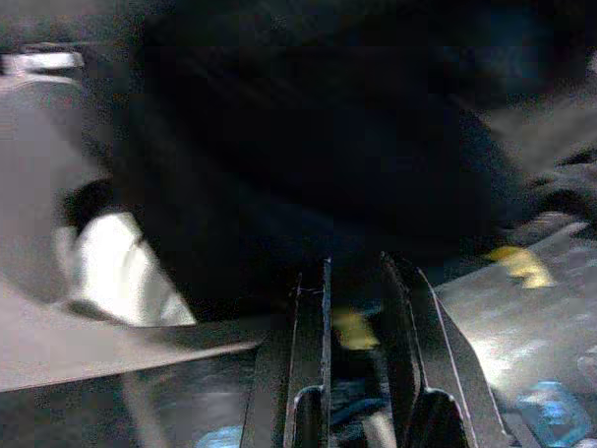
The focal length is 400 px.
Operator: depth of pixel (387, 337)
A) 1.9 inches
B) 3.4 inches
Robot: B) 3.4 inches
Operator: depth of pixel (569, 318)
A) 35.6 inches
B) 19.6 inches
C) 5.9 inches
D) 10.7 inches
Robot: C) 5.9 inches
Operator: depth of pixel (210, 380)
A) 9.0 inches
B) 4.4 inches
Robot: B) 4.4 inches
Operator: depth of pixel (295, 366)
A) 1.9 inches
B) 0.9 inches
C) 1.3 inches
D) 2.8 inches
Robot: D) 2.8 inches
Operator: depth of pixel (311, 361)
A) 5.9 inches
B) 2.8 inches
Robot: B) 2.8 inches
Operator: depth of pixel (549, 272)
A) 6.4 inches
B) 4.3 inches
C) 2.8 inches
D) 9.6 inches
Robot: A) 6.4 inches
